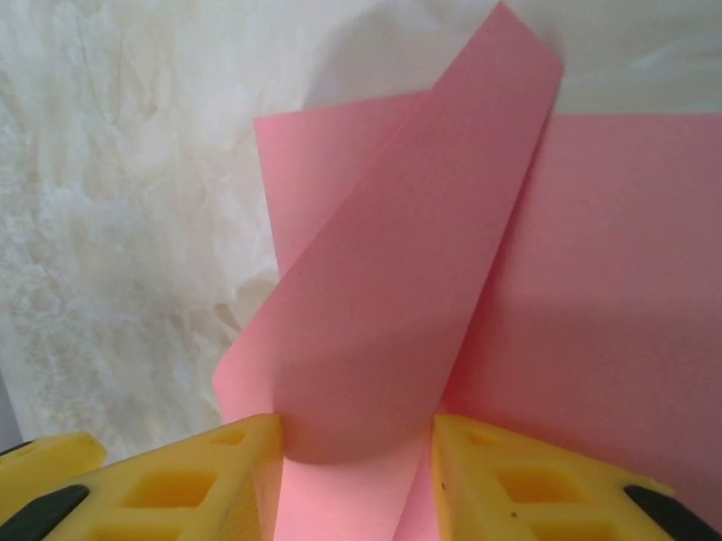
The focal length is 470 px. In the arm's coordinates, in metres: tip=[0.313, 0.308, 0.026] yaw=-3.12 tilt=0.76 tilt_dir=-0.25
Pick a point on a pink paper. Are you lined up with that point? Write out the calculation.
Pink paper: at (601, 354)
Spot straight below the gripper: (358, 436)
Error right in the image ~ 0.037 m
Error up in the image ~ 0.024 m
Image right, in the arm's axes = (cos(yaw), sin(yaw)) = (cos(-3.12), sin(-3.12)) = (-1.000, -0.022)
Image up, in the arm's axes = (-sin(yaw), cos(yaw)) = (0.022, -1.000)
Move = error right * image right + error up * image up = 0.037 * (-1.000, -0.022) + 0.024 * (0.022, -1.000) = (-0.036, -0.025) m
Target = tip + move = (0.313, 0.308) + (-0.036, -0.025) = (0.277, 0.283) m
Length of the move = sqrt((-0.036)**2 + (-0.025)**2) = 0.044 m
Lined up (within 0.02 m)? 0.044 >= 0.02, so no
